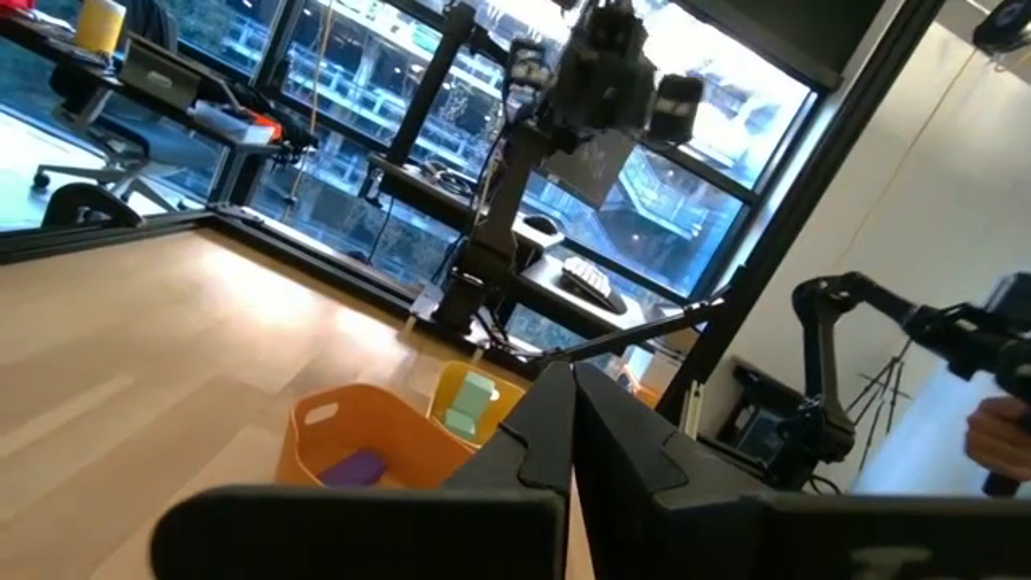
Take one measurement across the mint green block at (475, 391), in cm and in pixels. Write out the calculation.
True size ≈ 3.9 cm
Edge pixels: (465, 413), (483, 377)
Size in pixels = sqrt((483 - 465)^2 + (413 - 377)^2) = 40 px
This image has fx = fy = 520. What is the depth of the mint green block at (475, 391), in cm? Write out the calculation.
Depth = focal length * true size / size in pixels = 520 * 3.9 / 40 = 50.7 cm
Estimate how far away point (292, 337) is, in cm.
55.9
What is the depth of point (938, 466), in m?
2.75
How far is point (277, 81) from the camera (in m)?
3.32
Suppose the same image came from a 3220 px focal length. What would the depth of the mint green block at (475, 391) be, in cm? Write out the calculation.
Depth = focal length * true size / size in pixels = 3220 * 3.9 / 40 = 313.9 cm
